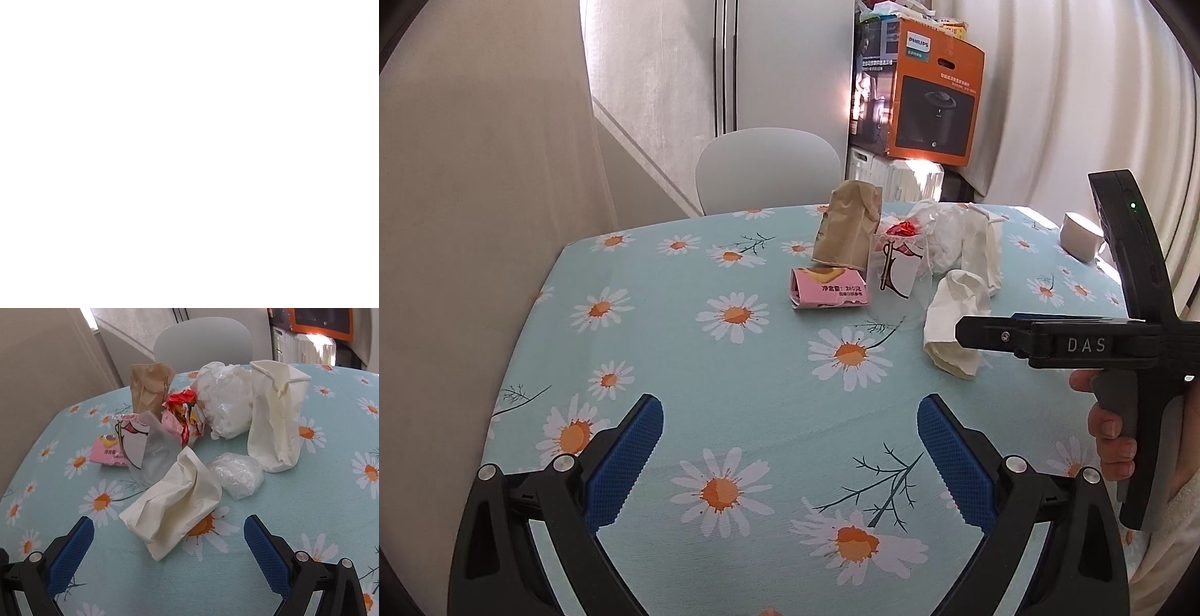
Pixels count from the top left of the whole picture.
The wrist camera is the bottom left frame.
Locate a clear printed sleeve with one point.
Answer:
[140, 445]

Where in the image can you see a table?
(332, 521)

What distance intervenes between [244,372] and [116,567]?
20.7cm

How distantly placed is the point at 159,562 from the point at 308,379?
197 mm

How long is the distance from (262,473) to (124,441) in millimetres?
125

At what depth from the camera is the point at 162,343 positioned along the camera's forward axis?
636 mm

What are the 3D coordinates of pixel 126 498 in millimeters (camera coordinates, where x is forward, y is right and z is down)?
(182, -64, 38)

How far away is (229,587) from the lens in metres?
0.11

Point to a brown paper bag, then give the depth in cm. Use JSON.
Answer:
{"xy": [148, 387], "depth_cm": 18.6}

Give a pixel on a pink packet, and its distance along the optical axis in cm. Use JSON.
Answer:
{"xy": [107, 453], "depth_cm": 20.2}

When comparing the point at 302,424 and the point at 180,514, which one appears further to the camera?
the point at 302,424

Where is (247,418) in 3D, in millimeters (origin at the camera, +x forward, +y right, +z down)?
(168, 55, -40)

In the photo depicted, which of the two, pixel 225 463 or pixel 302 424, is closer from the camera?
pixel 225 463

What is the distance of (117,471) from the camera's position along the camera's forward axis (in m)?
0.21

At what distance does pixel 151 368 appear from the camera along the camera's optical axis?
0.18m

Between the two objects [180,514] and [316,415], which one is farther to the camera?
[316,415]

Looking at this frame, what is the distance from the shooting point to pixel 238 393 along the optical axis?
0.16 m

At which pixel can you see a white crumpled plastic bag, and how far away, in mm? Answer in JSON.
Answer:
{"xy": [227, 402], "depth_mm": 164}

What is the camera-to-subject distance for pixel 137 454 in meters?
0.16

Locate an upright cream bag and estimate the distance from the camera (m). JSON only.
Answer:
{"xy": [277, 421], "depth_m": 0.144}

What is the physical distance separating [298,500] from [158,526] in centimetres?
11.9

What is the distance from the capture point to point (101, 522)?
0.547 ft

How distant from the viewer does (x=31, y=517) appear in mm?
186
